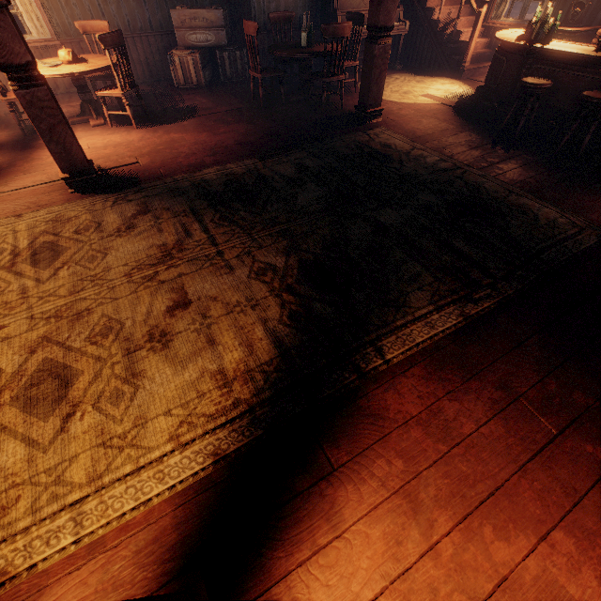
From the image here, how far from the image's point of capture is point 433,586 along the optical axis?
1.31m

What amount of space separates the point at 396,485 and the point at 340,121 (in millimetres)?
5480

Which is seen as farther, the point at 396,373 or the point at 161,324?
the point at 161,324

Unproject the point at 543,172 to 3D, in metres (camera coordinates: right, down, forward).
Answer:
(3.14, -1.66, 3.89)

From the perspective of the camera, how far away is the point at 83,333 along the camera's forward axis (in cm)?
220

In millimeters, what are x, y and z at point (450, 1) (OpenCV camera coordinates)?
(3639, -7267, 7301)

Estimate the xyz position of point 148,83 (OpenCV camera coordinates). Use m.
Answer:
(-3.59, -5.15, 7.12)

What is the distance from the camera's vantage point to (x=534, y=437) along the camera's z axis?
1.72 m

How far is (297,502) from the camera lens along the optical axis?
1518mm

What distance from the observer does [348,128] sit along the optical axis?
197 inches

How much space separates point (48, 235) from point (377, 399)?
3.48 metres

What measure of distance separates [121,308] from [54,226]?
63.6 inches

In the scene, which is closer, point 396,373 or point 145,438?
point 145,438

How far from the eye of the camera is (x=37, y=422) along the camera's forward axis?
1.78 m

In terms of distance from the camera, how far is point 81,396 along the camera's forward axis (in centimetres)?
188

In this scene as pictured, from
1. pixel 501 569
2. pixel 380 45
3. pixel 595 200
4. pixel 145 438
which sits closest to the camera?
pixel 501 569

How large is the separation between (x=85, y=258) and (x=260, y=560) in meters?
2.76

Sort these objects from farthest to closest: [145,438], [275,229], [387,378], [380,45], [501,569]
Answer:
[380,45] > [275,229] > [387,378] > [145,438] > [501,569]

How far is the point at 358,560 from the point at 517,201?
3.70 meters

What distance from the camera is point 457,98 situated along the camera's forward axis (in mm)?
6012

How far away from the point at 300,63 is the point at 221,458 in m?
6.81

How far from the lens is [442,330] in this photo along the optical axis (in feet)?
7.21

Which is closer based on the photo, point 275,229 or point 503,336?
point 503,336
